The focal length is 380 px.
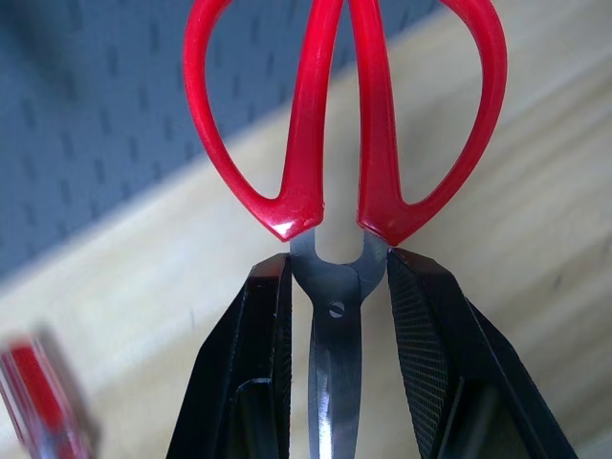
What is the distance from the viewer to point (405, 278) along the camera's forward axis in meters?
0.084

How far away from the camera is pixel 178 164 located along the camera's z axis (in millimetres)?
272

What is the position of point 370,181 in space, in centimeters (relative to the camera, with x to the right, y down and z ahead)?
(1.6, -1.2, 9.2)

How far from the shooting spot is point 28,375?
0.699ft

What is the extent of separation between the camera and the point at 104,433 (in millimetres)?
196

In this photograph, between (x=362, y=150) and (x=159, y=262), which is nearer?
(x=362, y=150)

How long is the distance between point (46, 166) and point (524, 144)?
0.938 ft

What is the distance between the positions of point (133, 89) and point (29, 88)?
5.2cm

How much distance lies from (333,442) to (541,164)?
18.3cm

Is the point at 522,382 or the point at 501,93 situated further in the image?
the point at 501,93

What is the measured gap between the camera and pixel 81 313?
0.768 feet

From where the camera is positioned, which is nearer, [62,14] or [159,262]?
[62,14]

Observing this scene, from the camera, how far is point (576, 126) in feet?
0.678

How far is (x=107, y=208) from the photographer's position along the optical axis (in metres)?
0.271

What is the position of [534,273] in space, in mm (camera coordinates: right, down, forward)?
(108, 22, 178)

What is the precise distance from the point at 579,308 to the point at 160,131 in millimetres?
257

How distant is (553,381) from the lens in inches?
6.19
